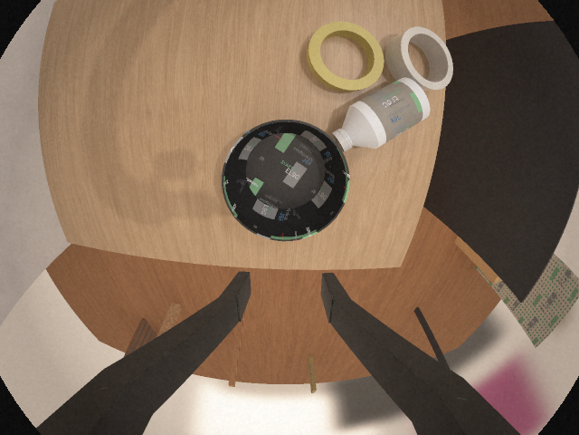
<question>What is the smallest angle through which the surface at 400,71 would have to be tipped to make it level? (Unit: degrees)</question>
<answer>90</answer>
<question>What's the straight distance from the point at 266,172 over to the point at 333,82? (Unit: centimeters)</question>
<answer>16.2</answer>
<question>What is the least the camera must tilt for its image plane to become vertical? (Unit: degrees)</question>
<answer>62</answer>
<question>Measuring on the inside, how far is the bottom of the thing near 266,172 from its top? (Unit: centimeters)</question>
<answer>6.3</answer>
